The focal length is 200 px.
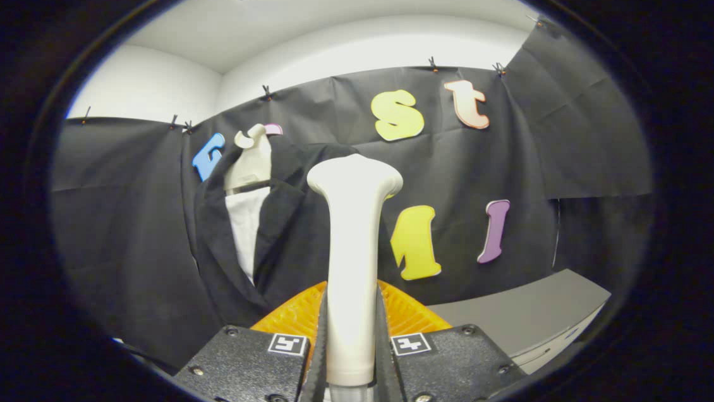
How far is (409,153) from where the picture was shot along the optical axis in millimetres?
719

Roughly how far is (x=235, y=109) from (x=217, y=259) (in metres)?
1.008

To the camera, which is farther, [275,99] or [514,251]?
[275,99]

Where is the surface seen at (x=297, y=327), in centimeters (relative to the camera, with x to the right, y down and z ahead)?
(-2.9, 7.2, 7.9)

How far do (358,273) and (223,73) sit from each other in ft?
6.664

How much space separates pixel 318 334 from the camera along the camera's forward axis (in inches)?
2.92

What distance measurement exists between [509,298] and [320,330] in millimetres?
560

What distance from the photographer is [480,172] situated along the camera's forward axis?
2.198 ft

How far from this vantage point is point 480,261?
0.675 metres

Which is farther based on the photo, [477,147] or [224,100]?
[224,100]

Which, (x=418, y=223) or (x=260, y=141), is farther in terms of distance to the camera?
(x=418, y=223)

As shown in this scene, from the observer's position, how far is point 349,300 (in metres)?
0.107

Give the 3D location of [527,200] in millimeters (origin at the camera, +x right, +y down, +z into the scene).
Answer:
(730, -2, 634)

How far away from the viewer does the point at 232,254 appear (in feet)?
1.022

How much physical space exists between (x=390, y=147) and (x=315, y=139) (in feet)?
0.970

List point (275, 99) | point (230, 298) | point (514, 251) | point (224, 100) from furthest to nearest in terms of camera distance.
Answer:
point (224, 100)
point (275, 99)
point (514, 251)
point (230, 298)

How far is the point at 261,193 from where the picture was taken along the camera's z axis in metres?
0.333

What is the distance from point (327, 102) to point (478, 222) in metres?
0.828

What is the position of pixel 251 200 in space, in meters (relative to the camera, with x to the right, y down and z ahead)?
(-0.190, -0.002, 0.334)

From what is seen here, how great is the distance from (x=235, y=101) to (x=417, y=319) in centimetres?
148.4

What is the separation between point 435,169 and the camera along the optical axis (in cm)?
70.2

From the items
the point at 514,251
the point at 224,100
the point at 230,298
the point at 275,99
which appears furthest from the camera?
the point at 224,100

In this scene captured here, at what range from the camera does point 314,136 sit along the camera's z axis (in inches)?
30.09
